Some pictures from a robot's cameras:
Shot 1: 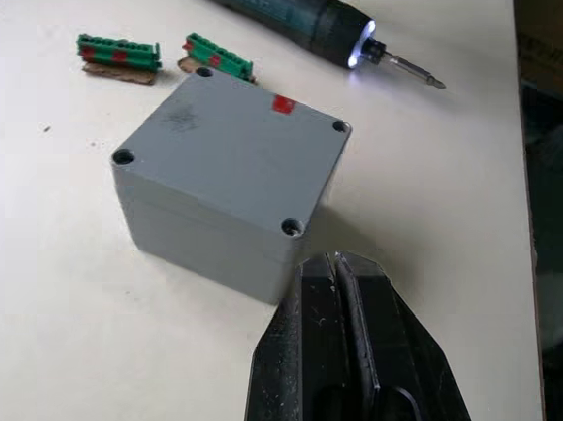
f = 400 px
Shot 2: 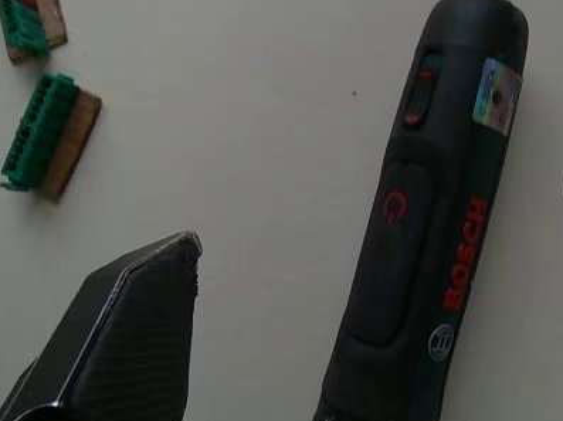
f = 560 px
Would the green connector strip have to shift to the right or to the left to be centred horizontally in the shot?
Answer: right
